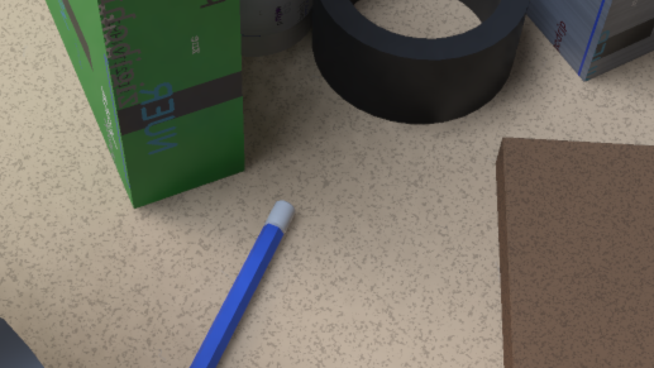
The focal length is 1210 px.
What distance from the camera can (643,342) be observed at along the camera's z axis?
19.32 inches

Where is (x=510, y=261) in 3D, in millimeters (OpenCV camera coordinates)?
(77, 32, 509)

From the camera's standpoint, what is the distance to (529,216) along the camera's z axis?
522mm

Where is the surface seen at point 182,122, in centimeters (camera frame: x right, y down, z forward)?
(-6.0, -2.6, 50.5)

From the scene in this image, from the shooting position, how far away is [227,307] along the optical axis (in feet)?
1.663

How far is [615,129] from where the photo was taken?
578mm

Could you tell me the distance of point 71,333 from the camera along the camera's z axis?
50.8 cm

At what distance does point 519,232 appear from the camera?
20.37 inches

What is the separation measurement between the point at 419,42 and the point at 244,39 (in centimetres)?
9.2

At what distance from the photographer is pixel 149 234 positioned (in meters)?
0.536

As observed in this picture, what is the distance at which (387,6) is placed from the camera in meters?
0.615

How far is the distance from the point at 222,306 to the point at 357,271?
0.203 feet
